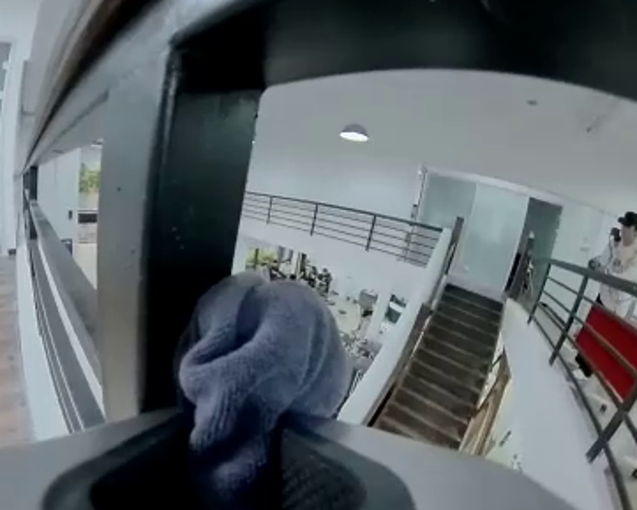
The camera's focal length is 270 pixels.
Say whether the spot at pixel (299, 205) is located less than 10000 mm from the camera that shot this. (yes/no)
yes

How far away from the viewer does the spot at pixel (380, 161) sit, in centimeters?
639.8

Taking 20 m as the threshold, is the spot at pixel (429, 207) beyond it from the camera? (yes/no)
no

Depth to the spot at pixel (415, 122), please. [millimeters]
5422

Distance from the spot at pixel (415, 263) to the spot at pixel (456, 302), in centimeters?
138.2

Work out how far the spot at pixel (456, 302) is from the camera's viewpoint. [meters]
5.139

